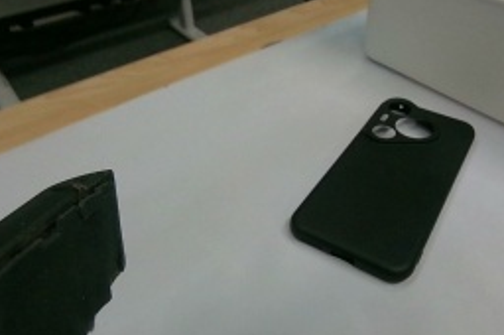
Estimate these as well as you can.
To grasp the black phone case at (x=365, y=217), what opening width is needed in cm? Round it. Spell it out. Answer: seven centimetres
